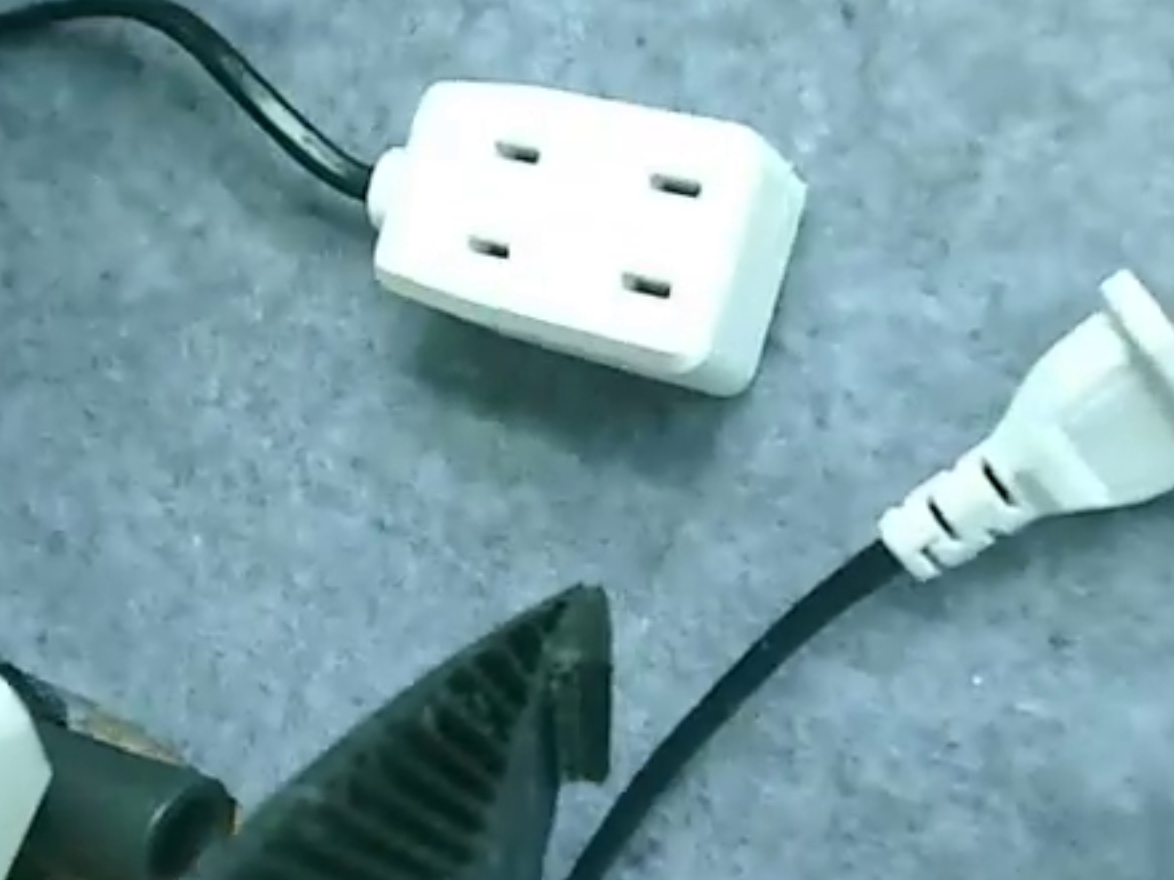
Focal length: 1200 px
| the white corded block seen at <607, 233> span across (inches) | 1.2 |
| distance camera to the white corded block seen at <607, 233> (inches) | 5.6 |
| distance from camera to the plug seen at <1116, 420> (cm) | 12.7 |
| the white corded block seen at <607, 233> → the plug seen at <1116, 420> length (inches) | 2.4 |
